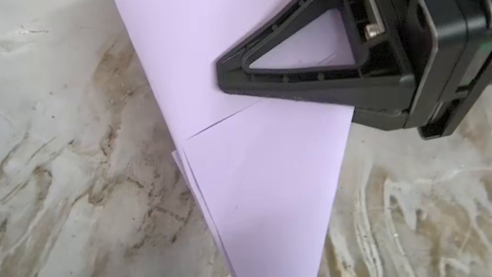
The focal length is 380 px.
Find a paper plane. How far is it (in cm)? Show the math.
Location: (248, 202)
Endpoints: (185, 181), (351, 117)
Apparent size = sqrt((351 - 185)^2 + (181 - 117)^2) = 178 px
Actual size: about 7.5 cm
Depth = focal length * actual size / apparent size = 380 * 7.5 / 178 = 16.0 cm
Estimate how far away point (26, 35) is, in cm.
26.5
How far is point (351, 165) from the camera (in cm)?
24.5
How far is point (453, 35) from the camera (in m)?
0.110
